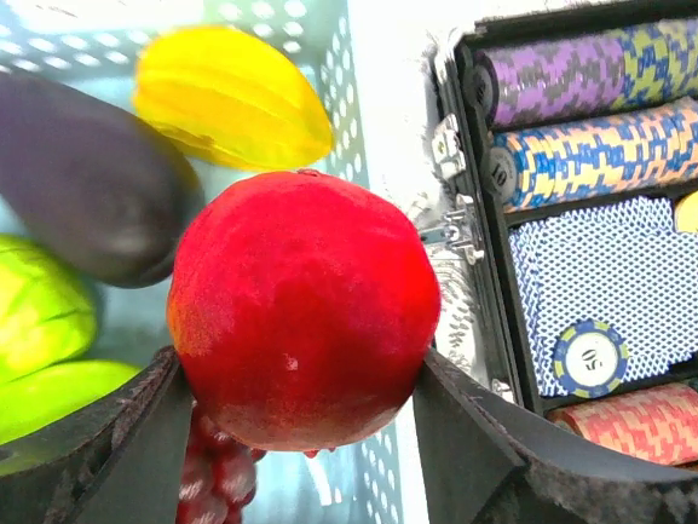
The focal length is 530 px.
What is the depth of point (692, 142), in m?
0.26
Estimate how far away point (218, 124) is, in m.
0.24
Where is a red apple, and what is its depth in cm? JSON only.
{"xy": [304, 291], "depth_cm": 11.3}
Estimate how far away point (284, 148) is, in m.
0.25
